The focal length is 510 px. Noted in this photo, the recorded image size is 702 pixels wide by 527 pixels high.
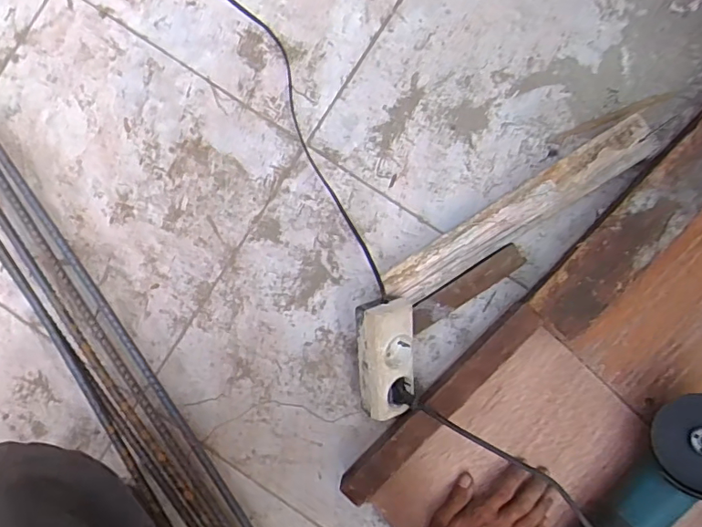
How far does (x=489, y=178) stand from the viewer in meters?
0.660

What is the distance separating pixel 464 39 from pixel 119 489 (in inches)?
24.57

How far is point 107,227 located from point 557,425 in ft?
2.066

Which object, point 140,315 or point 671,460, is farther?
point 140,315

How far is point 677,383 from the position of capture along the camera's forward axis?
0.613 meters

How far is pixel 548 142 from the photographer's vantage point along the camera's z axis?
65.6 centimetres

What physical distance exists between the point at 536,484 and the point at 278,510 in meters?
0.324

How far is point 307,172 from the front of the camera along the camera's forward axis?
66.6 centimetres

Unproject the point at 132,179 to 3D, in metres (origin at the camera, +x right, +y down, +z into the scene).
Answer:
(-0.288, -0.111, 0.679)

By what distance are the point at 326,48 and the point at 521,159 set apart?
11.38 inches

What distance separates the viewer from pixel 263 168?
26.42 inches

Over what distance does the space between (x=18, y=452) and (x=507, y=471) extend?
50.6 centimetres

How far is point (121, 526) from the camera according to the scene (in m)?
0.397

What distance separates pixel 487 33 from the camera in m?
0.661

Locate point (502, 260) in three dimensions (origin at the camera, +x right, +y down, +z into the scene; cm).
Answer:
(18.2, -0.4, 61.7)

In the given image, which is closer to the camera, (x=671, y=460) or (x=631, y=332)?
(x=671, y=460)

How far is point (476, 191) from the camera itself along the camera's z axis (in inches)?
25.98

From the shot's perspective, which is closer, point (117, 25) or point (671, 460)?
point (671, 460)

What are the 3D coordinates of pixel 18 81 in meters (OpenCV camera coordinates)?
(-0.446, -0.244, 0.690)

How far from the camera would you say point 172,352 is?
0.676m

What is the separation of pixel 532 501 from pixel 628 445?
0.422ft
